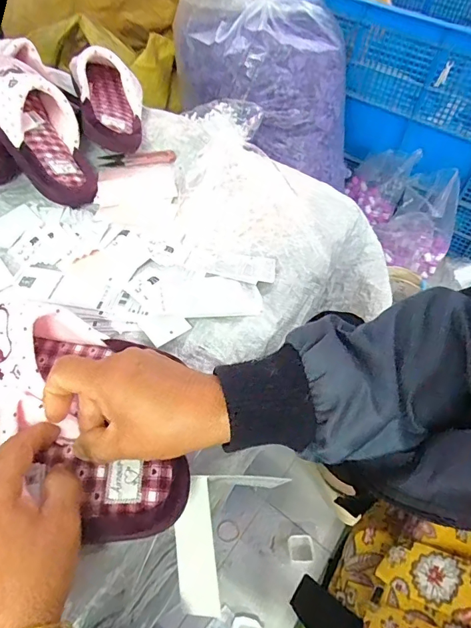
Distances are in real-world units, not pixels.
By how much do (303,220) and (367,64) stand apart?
0.735 m

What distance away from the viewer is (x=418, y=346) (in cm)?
29.1

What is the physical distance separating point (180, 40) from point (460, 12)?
34.31 inches

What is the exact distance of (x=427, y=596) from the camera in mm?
226

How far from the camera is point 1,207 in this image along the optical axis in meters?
0.513

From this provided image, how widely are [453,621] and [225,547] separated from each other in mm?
636

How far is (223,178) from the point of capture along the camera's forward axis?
0.506m

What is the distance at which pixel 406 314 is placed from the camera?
0.991 feet

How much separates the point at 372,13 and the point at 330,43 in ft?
0.375

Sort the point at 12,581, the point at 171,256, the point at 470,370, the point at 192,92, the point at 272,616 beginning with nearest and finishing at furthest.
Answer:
the point at 12,581
the point at 470,370
the point at 171,256
the point at 272,616
the point at 192,92

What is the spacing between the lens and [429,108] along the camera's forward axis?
103.1cm

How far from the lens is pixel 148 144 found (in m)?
0.587

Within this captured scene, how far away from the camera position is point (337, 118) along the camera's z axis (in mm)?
988

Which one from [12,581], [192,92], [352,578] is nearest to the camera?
[12,581]

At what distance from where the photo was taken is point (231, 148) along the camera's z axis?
52.5 centimetres

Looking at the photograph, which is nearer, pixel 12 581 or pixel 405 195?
pixel 12 581

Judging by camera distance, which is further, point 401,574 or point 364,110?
point 364,110

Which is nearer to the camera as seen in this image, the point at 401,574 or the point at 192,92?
the point at 401,574

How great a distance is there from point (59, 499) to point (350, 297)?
1.615ft

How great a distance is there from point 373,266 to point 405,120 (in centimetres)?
64.4

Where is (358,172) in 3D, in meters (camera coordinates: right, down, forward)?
(0.338, -0.387, 1.158)

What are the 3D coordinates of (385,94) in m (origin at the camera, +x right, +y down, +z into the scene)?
(0.368, -0.538, 1.037)

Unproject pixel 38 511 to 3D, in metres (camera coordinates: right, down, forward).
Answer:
(-0.118, 0.119, 0.254)
